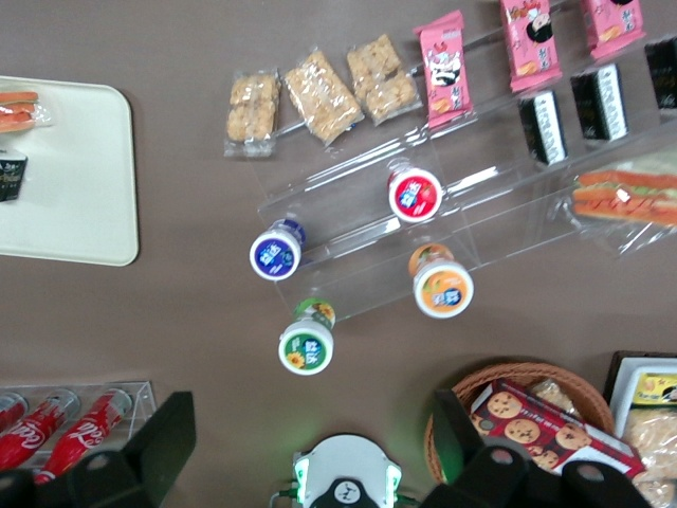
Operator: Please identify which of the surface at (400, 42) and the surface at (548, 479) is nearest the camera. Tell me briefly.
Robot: The surface at (548, 479) is closest.
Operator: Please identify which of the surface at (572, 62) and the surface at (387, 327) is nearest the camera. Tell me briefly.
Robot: The surface at (572, 62) is closest.
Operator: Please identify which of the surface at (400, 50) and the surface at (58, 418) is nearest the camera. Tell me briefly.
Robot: The surface at (400, 50) is closest.
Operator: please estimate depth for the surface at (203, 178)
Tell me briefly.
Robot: Close to 606mm.
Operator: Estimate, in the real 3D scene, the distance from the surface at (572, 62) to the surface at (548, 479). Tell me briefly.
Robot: It's about 590mm.
